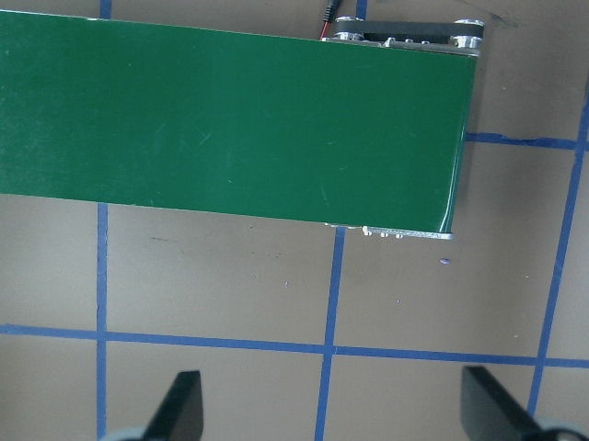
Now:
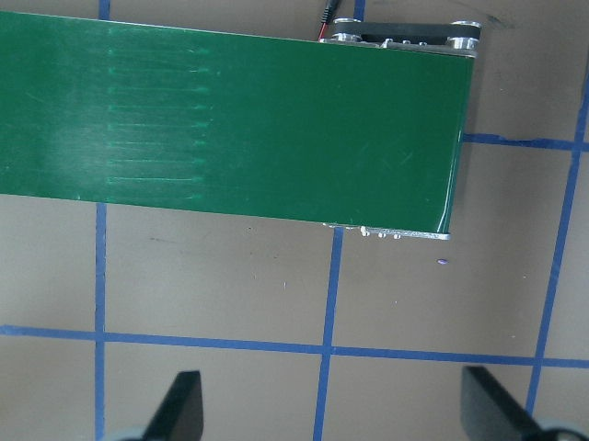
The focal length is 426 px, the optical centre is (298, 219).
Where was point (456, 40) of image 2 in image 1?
[458, 39]
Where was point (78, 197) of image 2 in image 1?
[79, 197]
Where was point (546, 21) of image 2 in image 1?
[549, 19]
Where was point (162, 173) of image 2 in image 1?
[163, 172]
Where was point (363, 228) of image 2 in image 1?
[365, 227]
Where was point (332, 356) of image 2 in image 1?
[334, 356]
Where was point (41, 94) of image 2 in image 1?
[42, 93]
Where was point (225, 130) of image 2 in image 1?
[226, 130]
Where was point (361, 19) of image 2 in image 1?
[363, 18]
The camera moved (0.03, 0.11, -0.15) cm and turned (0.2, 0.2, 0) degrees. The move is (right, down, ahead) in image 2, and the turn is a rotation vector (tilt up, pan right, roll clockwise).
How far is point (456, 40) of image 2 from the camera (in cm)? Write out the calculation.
In image 1: (458, 39)
Lens distortion: small
Without the rotation = (458, 39) rotated by (-0.2, -0.2, 0) degrees = (456, 41)
Parallax in y = 41 - 40 = 1 px, too small to triangulate
Depth by eye ≈ 35.4 cm
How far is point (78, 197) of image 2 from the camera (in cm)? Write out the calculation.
In image 1: (79, 197)
Lens distortion: small
Without the rotation = (79, 197) rotated by (-0.2, -0.2, 0) degrees = (77, 198)
Parallax in x = 77 - 78 = -1 px, too small to triangulate
Depth by eye ≈ 36.2 cm
